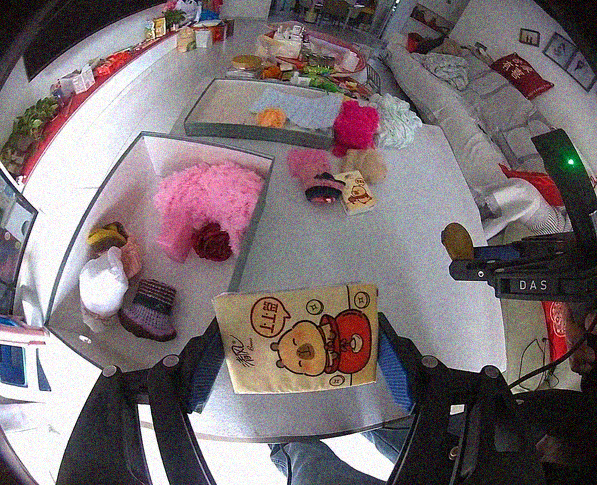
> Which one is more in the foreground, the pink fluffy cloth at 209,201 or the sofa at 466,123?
pink fluffy cloth
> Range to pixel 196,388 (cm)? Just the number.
6.6
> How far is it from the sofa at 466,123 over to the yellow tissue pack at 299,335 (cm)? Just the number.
175.4
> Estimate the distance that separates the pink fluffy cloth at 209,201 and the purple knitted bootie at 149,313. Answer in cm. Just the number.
15.8
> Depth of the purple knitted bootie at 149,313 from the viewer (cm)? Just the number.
21.7
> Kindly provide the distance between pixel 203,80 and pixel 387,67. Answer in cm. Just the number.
303.2
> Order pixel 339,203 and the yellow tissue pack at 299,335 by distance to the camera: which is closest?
yellow tissue pack at 299,335
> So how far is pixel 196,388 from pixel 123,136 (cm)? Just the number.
165.5
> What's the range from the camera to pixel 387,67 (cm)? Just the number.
216.9
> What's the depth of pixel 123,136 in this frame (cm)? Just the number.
100.2
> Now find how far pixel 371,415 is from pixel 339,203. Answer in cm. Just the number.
35.2
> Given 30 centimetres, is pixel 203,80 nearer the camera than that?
No.
